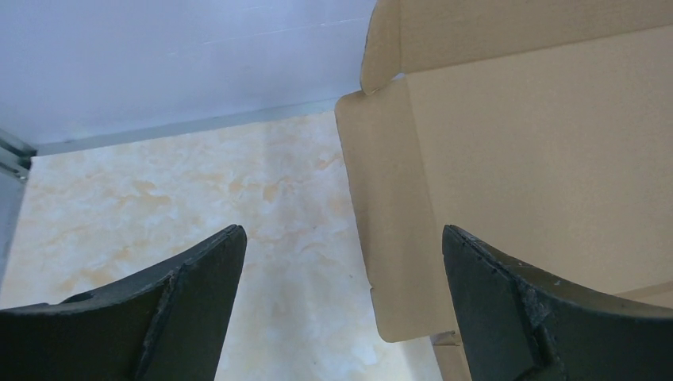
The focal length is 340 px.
<question>How far off is the cardboard located at <508, 144> from the hand's fingertips, in mm?</question>
<answer>153</answer>
